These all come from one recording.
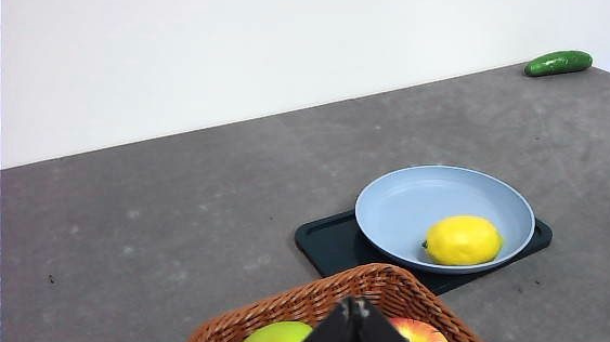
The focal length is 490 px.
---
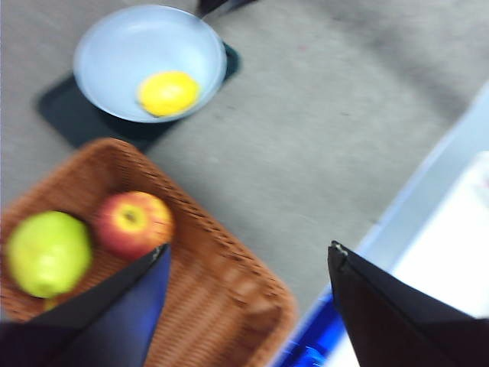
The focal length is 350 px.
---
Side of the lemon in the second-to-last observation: right.
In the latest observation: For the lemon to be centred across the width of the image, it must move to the right.
